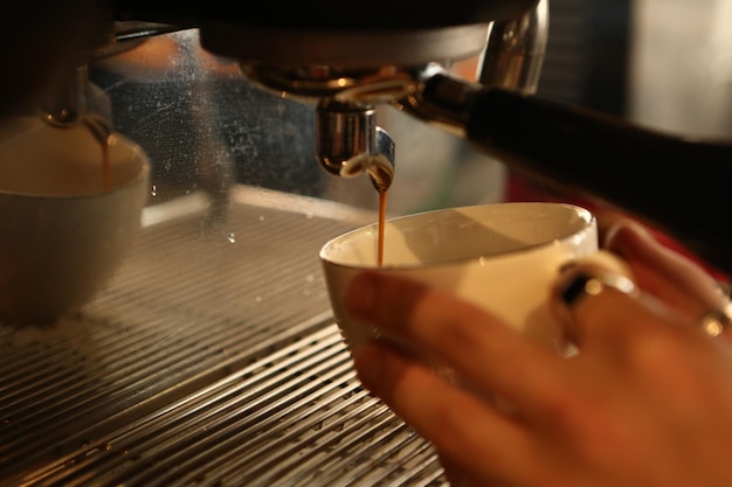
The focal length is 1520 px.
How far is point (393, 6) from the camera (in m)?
0.462
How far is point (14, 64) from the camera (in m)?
0.400
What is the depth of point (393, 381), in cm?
47.1
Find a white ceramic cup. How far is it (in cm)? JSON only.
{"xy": [472, 261], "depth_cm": 47.2}
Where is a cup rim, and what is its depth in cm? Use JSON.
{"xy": [464, 259], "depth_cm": 50.6}
